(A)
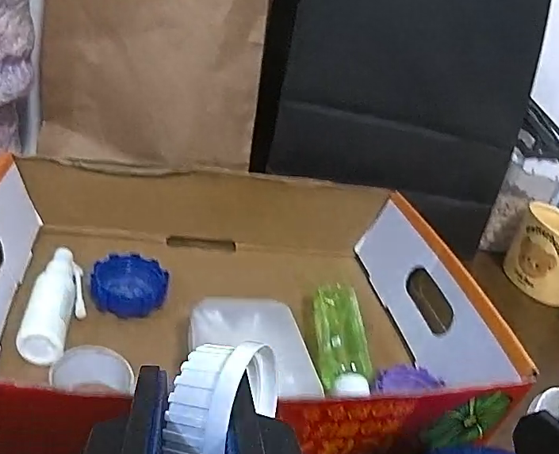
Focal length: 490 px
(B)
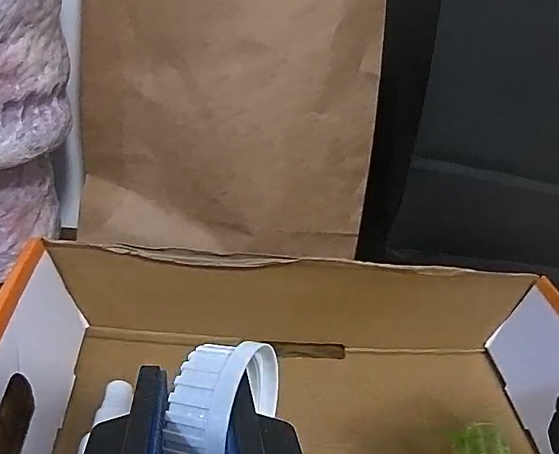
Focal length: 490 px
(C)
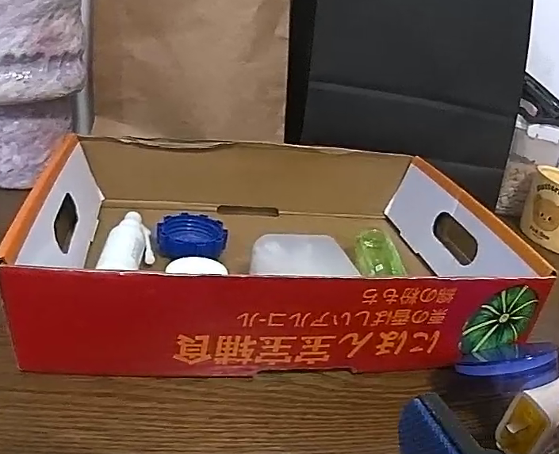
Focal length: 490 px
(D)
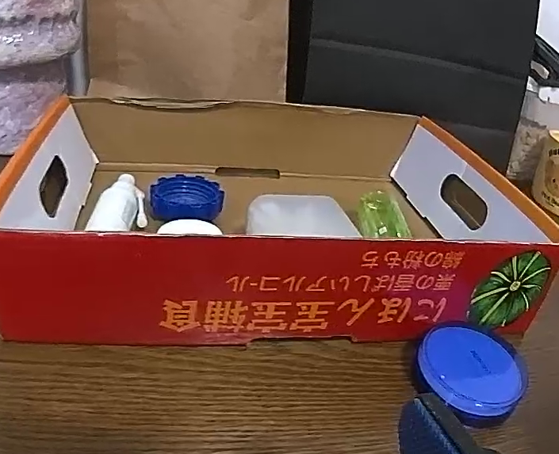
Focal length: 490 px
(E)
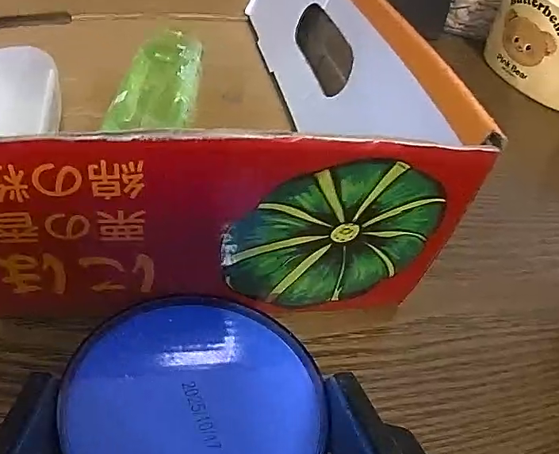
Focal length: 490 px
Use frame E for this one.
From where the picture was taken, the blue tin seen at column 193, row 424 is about 10.4cm away.
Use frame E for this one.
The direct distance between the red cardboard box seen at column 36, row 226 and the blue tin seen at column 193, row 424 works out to 5.7cm.
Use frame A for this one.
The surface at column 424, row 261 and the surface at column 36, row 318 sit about 27.3cm from each other.
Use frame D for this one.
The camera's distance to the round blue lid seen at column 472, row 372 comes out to 23.1cm.
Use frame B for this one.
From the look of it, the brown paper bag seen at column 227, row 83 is 29.9cm from the camera.
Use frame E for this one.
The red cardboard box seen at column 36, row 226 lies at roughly 9.9cm from the camera.
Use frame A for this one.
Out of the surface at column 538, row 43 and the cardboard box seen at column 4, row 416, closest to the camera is the cardboard box seen at column 4, row 416.
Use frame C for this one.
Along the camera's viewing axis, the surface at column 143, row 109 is 47.9cm out.
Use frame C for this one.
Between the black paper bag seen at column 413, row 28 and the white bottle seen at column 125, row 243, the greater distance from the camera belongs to the black paper bag.
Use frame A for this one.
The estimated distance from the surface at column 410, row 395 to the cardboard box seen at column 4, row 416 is 17.9cm.
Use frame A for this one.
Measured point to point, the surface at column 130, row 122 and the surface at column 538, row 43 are 40.0cm apart.
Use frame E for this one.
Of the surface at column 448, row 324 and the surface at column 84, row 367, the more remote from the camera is the surface at column 448, row 324.
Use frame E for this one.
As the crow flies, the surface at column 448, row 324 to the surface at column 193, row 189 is 10.8cm.
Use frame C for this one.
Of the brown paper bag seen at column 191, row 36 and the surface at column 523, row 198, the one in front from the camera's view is the brown paper bag seen at column 191, row 36.
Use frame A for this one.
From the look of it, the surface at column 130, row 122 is 41.6cm from the camera.
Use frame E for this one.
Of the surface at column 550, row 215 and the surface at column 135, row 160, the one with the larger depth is the surface at column 550, row 215.
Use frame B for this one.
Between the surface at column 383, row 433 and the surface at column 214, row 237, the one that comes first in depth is the surface at column 383, row 433.
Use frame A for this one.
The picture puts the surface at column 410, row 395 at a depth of 21.0cm.
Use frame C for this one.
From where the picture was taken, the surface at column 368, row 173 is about 46.6cm away.
